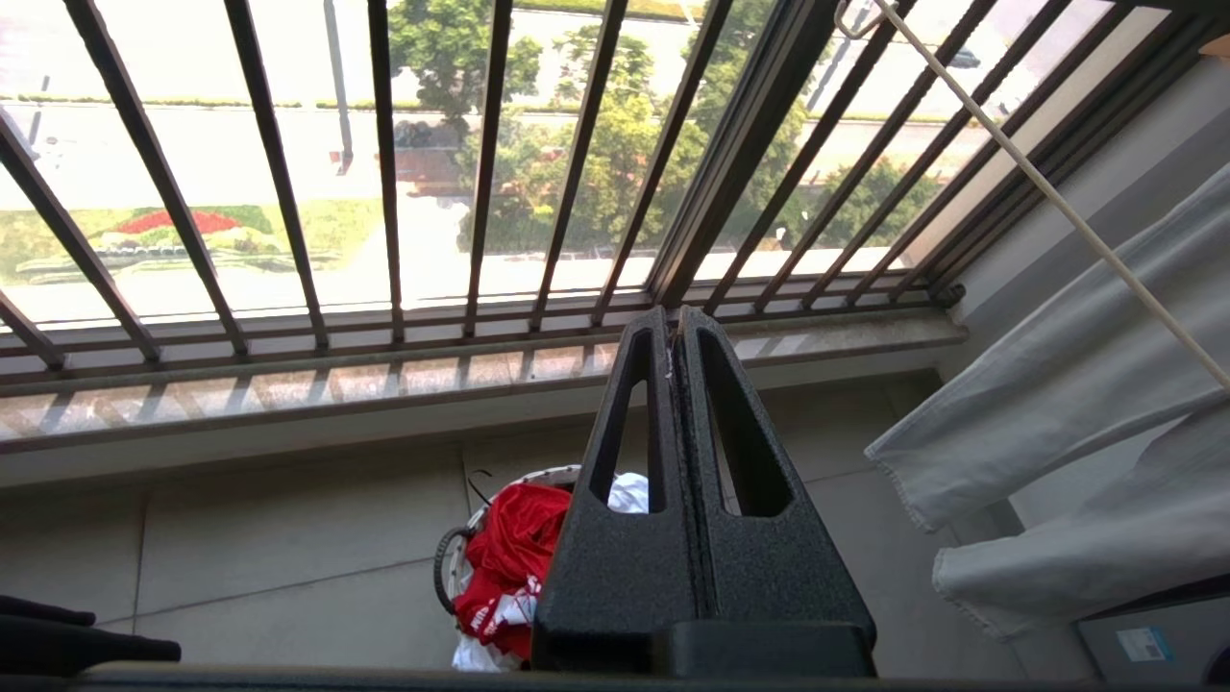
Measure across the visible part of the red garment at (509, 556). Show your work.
Actual size ≈ 26.0 cm
Edge pixels: (487, 643), (529, 483)
Apparent size = √((529 - 487)² + (643 - 483)²) = 165 px
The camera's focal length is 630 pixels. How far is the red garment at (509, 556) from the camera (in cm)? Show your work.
Distance = focal length × actual size / apparent size = 630 × 26.0 / 165 = 99.3 cm
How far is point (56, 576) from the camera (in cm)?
116.9
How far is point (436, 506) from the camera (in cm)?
139.6
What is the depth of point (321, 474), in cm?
136.7
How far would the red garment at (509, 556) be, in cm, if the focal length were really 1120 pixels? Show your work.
Distance = focal length × actual size / apparent size = 1120 × 26.0 / 165 = 176.5 cm
